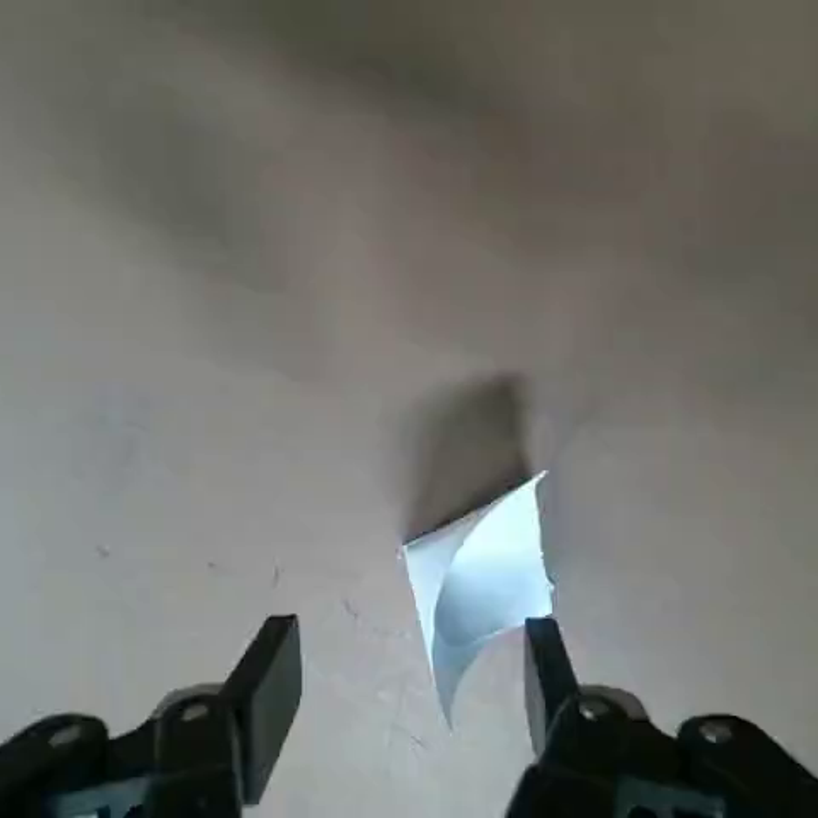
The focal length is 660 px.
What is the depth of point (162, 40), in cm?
16.6
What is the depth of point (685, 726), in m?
0.102
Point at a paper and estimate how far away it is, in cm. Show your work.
Pixel: (478, 578)
Opposite edges: (419, 616), (550, 585)
Size in the image = sqrt((550 - 419)^2 + (616 - 585)^2) = 135 px
True size: about 4.6 cm
Depth = focal length * true size / size in the image = 660 * 4.6 / 135 = 22.5 cm
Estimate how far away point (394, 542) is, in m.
0.218
